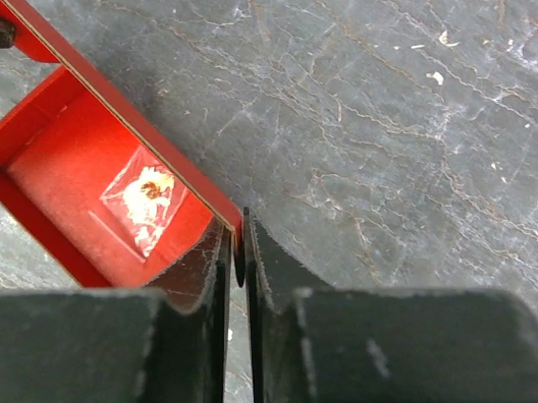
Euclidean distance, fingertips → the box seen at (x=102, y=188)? It's 0.110 meters.
